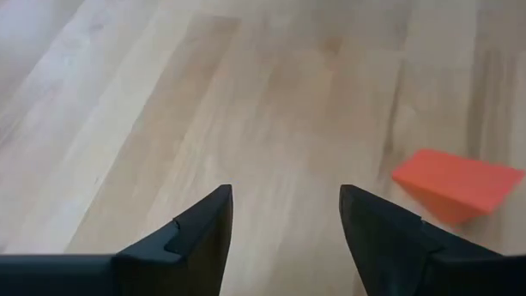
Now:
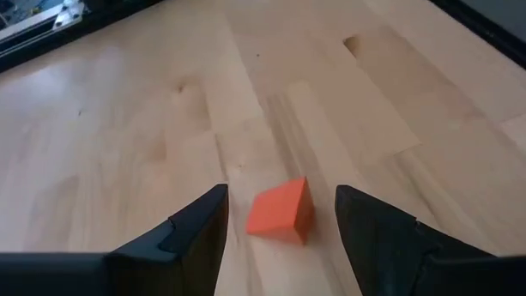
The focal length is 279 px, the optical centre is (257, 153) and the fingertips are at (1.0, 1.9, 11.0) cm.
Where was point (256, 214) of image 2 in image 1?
[413, 167]
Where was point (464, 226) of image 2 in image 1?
out of view
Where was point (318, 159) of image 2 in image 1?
[512, 153]
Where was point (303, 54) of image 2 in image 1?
out of view
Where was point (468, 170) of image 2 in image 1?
out of view
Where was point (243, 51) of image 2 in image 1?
out of view
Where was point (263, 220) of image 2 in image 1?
[418, 176]
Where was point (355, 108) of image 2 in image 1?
out of view
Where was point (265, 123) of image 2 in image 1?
[469, 79]
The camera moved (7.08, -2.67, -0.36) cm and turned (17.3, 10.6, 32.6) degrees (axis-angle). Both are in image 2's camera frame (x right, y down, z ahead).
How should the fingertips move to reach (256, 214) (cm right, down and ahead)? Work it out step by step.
Same point in image 1: (413, 167)
Lens distortion: small
Without the rotation = (413, 167) rotated by (-17.3, -10.6, -32.6) degrees = (362, 177)
Shift in x = 362 − 256 = 106 px
Pixels from centre = 362 − 257 = 105 px
Depth = (focal length × move right − pixels from centre × move ahead) / shift = (279 × 7.08 − 105 × (-0.36)) / 106 = (1975.32 − (-37.8)) / 106 = 2013.12 / 106 = 19.0 cm
Right of the camera = (x − centre x) × depth / focal length = (256 − 257) × 19.0 / 279 = -0.1 cm
Down from the camera = (y − centre y) × depth / focal length = (214 − 153) × 19.0 / 279 = 4.2 cm
From the fingertips = (right, down, depth) − fingertips = (-0.1, 4.2, 19.0) − (1.0, 1.9, 11.0) = (-1.1, 2.3, 8.0) cm
Would closing now pinch that exact spot? no
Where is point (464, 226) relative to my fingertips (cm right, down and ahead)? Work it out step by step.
Same point in image 1: out of view, so can't triangulate
Depth by eye ≈ 15.5 cm
Right of the camera ≈ 11.7 cm
Down from the camera ≈ 4.1 cm
From the fingertips = (right, down, depth) − fingertips = (11.7, 4.1, 15.5) − (1.0, 1.9, 11.0) = (10.7, 2.2, 4.5) cm
Would closing now pinch that exact spot? no
